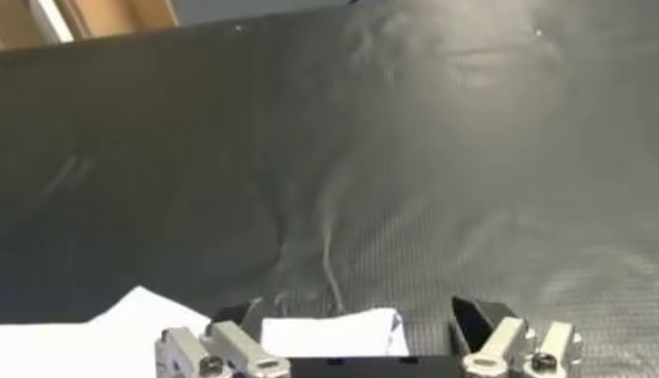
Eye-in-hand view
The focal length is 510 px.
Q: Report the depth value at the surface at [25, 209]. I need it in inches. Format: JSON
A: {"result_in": 14}
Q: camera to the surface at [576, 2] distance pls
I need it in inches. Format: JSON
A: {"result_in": 17}
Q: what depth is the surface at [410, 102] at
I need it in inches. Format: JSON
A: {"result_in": 15}
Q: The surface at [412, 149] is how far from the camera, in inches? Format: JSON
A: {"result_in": 13}
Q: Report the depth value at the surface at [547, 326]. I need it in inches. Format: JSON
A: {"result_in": 9}
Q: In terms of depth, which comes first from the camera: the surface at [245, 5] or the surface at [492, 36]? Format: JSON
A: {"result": "surface at [492, 36]"}
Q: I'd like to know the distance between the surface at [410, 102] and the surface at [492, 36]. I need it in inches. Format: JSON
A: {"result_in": 4}
